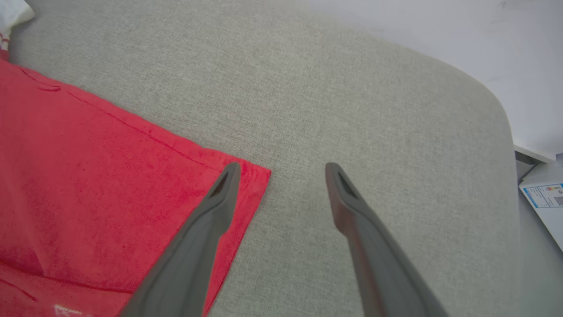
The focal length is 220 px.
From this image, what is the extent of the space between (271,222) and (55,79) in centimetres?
24.0

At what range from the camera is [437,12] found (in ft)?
1.226

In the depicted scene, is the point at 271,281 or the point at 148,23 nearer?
the point at 271,281

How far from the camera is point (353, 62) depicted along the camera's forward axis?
250 millimetres

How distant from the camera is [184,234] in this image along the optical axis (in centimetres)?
6.9

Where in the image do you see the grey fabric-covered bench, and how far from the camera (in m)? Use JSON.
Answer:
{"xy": [352, 88], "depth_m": 0.234}

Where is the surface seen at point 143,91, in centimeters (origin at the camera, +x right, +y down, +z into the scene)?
(-12.8, -6.1, 19.8)

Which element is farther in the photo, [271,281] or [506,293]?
[506,293]

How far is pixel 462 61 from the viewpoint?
0.436 meters

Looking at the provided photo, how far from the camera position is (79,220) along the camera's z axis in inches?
6.24

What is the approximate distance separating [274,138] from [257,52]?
0.103m

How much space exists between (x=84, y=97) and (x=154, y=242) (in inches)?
5.76

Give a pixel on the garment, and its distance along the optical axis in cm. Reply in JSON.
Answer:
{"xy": [88, 176], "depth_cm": 16.8}

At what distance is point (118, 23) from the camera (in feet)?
0.732

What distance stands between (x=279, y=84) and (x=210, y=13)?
0.125 meters

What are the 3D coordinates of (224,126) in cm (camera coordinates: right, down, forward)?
(-5.1, -2.8, 19.7)

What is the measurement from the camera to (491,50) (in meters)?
0.396

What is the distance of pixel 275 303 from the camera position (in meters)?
0.163

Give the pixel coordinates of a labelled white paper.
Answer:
[545, 197]

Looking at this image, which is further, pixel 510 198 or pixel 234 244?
pixel 510 198
